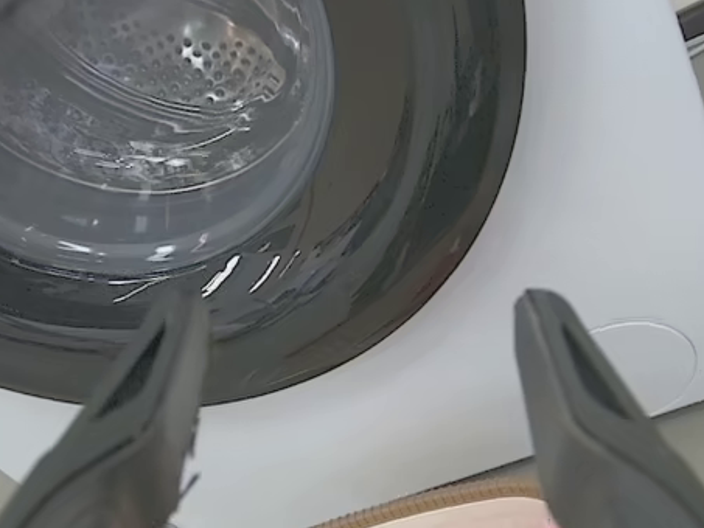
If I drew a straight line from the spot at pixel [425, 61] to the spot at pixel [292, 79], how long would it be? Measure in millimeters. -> 93 mm.
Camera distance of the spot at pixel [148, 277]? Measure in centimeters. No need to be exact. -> 50 cm.
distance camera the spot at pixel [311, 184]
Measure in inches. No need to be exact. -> 17 in.
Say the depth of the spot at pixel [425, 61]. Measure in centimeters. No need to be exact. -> 37 cm.
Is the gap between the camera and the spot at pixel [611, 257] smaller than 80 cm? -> Yes.
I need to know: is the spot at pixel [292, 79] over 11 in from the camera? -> Yes.
